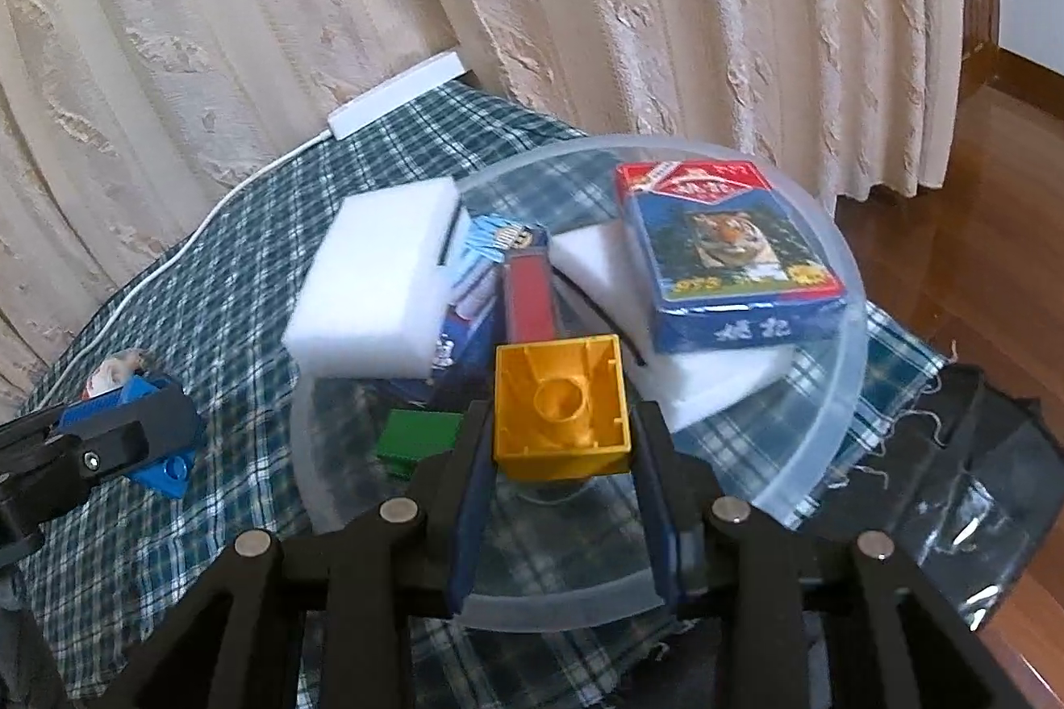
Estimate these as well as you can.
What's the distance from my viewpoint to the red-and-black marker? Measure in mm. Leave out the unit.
183
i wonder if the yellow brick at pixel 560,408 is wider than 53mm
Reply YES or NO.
NO
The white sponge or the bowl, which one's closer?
bowl
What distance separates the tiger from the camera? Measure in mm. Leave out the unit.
144
